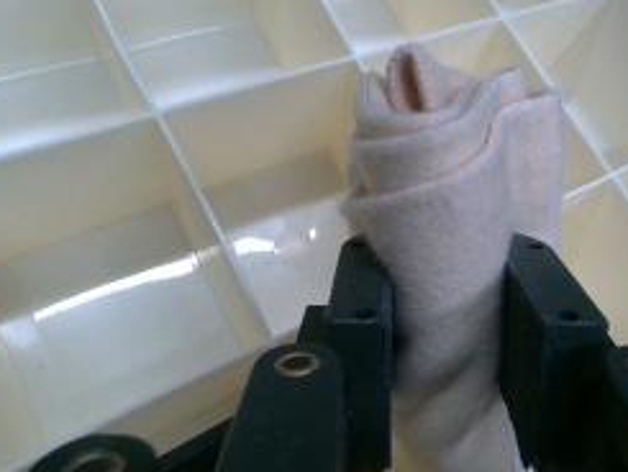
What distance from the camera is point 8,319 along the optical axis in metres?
0.164

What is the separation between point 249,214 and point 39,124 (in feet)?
0.232

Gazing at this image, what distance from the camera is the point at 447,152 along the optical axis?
0.278 ft

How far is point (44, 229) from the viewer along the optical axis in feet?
0.539

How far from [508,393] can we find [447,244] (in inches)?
1.05

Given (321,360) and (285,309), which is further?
(285,309)

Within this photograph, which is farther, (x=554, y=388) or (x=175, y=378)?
(x=175, y=378)

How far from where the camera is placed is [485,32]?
179 mm

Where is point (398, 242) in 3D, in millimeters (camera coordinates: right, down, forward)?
(14, 1, 87)

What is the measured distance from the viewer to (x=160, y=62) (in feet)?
0.664

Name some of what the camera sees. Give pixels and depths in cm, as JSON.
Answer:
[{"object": "cream divided tray", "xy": [37, 93], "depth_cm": 19.1}]

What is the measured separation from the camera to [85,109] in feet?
0.630

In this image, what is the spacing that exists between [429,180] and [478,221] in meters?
0.010

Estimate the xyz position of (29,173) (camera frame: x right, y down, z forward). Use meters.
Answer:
(-0.066, -0.015, 0.140)

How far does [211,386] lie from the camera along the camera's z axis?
0.386 feet

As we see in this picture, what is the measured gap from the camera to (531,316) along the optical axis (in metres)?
0.076

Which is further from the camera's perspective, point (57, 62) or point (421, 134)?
point (57, 62)

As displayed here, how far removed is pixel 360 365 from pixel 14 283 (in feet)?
0.422
